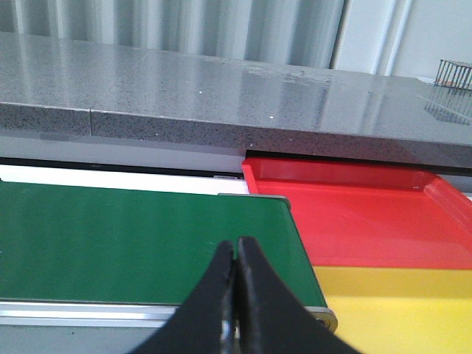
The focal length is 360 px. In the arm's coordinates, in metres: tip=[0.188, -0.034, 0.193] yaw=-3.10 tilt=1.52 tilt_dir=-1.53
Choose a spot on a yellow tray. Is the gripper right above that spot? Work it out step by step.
Yellow tray: pixel (391, 310)
Where the gripper would land: below the image
Error right in the image ≈ 0.160 m
Error up in the image ≈ 0.181 m
Image right, in the arm's axes = (cos(yaw), sin(yaw)) = (cos(-3.10), sin(-3.10)) = (-0.999, -0.042)
Image up, in the arm's axes = (-sin(yaw), cos(yaw)) = (0.042, -0.999)
Move = error right × image right + error up × image up = 0.160 × (-0.999, -0.042) + 0.181 × (0.042, -0.999) = (-0.152, -0.188) m
Target = tip + move = (0.188, -0.034) + (-0.152, -0.188) = (0.036, -0.222) m
Distance to move = √((-0.152)² + (-0.188)²) = 0.242 m
Lined up (within 0.02 m)? 0.242 ≥ 0.02, so no
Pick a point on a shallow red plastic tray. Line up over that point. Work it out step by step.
Shallow red plastic tray: pixel (363, 215)
Where the gripper would land: below the image
Error right in the image ≈ 0.186 m
Error up in the image ≈ 0.352 m
Image right, in the arm's axes = (cos(yaw), sin(yaw)) = (cos(-3.10), sin(-3.10)) = (-0.999, -0.042)
Image up, in the arm's axes = (-sin(yaw), cos(yaw)) = (0.042, -0.999)
Move = error right × image right + error up × image up = 0.186 × (-0.999, -0.042) + 0.352 × (0.042, -0.999) = (-0.171, -0.359) m
Target = tip + move = (0.188, -0.034) + (-0.171, -0.359) = (0.017, -0.393) m
Distance to move = √((-0.171)² + (-0.359)²) = 0.398 m
Lined up already (within 0.02 m)? 0.398 ≥ 0.02, so no
